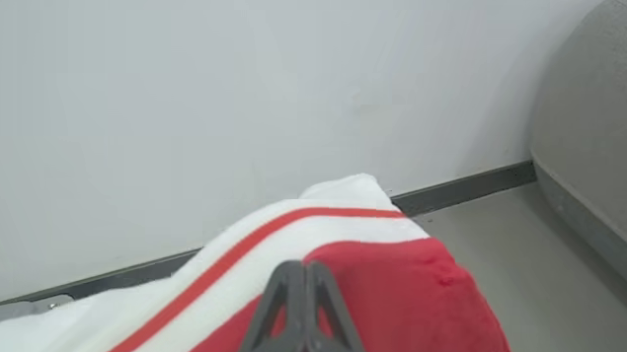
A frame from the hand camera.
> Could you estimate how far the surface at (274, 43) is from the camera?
Seen from the camera, the surface at (274, 43) lies at a depth of 55.2 cm.
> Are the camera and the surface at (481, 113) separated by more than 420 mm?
yes
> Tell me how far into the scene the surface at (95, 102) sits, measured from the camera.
The range from the camera to the surface at (95, 102) is 51.8 cm.
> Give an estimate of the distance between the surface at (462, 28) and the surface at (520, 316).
distance from the surface at (462, 28) to the surface at (520, 316) is roughly 37.0 cm
